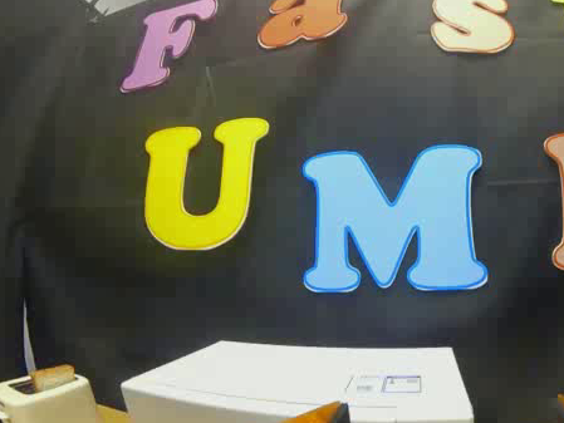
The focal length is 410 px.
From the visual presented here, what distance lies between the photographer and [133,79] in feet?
3.464

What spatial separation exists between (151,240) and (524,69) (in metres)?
0.899

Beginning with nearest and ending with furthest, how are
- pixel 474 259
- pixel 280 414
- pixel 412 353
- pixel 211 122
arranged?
pixel 280 414 < pixel 412 353 < pixel 474 259 < pixel 211 122

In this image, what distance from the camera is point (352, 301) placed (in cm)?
74.3

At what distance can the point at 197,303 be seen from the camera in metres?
0.853

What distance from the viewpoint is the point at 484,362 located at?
24.29 inches

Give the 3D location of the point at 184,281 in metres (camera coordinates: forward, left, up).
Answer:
(0.871, 0.221, -0.163)

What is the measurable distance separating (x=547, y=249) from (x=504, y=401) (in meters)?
0.336

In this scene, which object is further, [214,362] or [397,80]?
[397,80]

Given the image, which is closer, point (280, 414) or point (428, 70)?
point (280, 414)

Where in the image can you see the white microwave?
(289,382)

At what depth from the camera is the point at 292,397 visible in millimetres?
394

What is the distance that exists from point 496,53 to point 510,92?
116 mm

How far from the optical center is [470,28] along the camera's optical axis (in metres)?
0.748

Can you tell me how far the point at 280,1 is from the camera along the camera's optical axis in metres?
0.954

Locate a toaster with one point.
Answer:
(48, 419)

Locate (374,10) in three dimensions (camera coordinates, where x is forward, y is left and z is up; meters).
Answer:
(0.843, -0.166, 0.538)

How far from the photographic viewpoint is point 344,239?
767mm

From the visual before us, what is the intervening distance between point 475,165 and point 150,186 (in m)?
0.714
